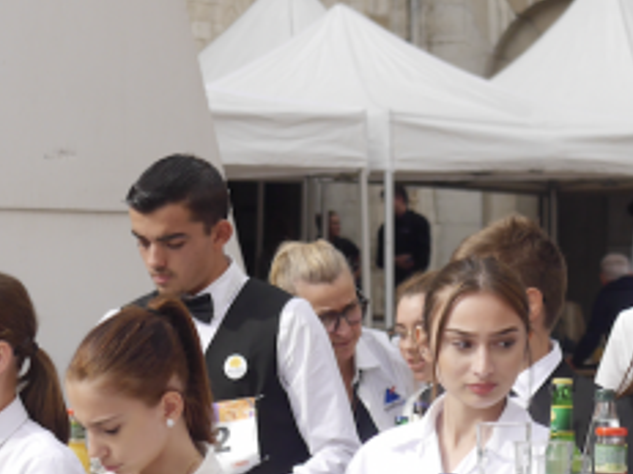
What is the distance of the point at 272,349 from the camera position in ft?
16.5

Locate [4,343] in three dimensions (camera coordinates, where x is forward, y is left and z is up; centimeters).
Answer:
(441, 69, -24)

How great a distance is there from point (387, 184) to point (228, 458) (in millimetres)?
7301

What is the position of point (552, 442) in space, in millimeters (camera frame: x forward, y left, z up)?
(3530, -423, -369)

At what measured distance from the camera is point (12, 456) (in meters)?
4.27

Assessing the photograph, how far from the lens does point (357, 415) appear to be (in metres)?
6.38

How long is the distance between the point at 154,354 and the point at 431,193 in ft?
53.6

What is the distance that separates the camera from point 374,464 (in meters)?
3.95

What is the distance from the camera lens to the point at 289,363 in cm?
503

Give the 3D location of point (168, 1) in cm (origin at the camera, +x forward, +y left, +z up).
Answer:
(653, 48, 77)

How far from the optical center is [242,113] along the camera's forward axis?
1140cm

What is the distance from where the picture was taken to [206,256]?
16.8 feet

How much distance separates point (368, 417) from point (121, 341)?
8.68ft

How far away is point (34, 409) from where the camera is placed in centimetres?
450

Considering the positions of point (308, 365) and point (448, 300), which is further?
point (308, 365)

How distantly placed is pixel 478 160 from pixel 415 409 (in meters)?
7.30

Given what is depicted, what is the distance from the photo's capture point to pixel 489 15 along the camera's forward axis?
2030 centimetres

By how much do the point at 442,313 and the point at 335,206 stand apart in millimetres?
15107

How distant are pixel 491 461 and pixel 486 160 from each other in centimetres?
854
